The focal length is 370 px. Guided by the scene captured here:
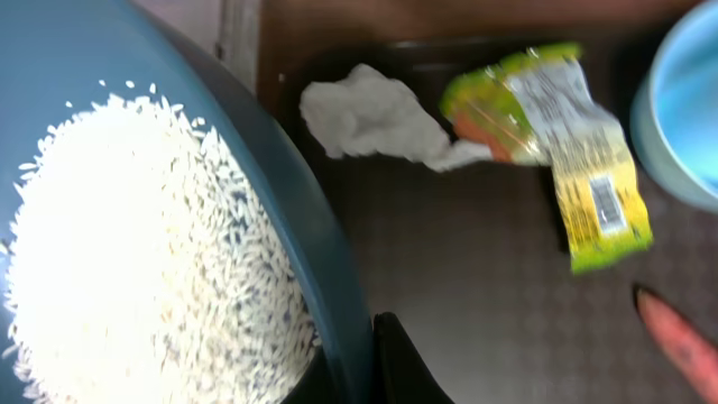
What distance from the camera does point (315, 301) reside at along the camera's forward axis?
0.063 meters

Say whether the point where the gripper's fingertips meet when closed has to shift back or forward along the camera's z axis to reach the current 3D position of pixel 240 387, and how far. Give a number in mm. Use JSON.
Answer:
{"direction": "forward", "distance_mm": 20}

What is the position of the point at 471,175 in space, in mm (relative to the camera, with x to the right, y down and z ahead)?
(71, -18, 237)

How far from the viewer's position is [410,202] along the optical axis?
24.1 cm

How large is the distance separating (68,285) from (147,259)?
0.142 feet

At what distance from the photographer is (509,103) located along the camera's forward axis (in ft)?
0.687

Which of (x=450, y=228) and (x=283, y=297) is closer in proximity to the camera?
(x=283, y=297)

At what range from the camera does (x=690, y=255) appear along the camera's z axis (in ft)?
0.694

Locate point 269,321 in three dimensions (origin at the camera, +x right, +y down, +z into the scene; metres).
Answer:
(-0.028, 0.036, 0.110)

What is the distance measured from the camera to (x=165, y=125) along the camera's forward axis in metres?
0.110

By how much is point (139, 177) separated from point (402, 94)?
0.165 m

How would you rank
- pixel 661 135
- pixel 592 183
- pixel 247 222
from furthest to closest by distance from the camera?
pixel 592 183 → pixel 661 135 → pixel 247 222

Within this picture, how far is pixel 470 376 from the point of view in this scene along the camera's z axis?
0.217 metres

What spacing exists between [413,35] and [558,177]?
0.478 ft

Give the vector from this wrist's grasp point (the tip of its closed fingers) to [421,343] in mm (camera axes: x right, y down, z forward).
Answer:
(37, 53, 130)

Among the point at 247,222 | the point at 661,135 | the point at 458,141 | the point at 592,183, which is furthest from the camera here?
the point at 458,141

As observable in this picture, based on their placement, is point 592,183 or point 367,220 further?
point 367,220

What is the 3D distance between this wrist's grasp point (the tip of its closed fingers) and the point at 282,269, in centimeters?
2.9

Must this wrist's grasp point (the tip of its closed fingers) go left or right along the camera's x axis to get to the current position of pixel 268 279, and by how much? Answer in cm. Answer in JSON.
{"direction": "left", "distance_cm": 2.7}

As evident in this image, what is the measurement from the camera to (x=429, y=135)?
227mm

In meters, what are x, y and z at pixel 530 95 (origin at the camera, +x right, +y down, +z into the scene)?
(0.096, -0.061, 0.207)

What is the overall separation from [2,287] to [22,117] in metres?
0.069

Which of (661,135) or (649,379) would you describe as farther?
(649,379)

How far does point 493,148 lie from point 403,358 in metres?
0.175

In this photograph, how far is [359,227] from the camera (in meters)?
0.244

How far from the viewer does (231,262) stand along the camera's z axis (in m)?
0.110
